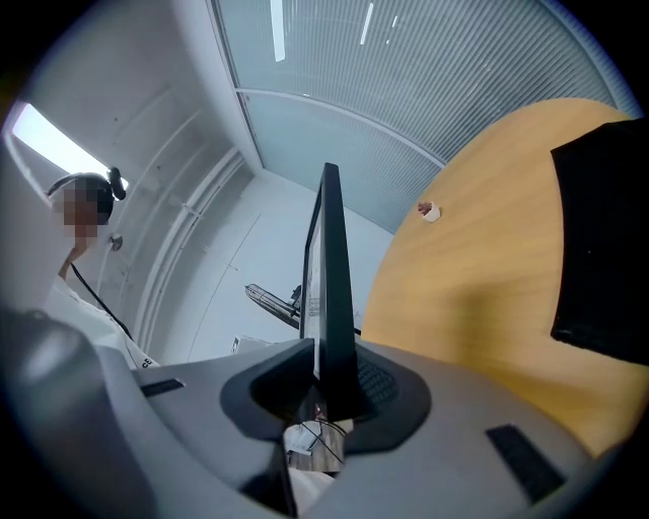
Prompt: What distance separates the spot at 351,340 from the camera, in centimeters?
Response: Roughly 9.3 cm.

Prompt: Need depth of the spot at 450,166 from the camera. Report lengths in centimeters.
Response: I'd say 50.4 cm.

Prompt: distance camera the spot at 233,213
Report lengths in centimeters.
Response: I'd say 198.7 cm.

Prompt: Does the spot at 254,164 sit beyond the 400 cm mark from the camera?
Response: No

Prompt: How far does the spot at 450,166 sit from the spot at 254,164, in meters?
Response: Approximately 2.237 m.

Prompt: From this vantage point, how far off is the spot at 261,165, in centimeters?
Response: Around 177.6 cm.

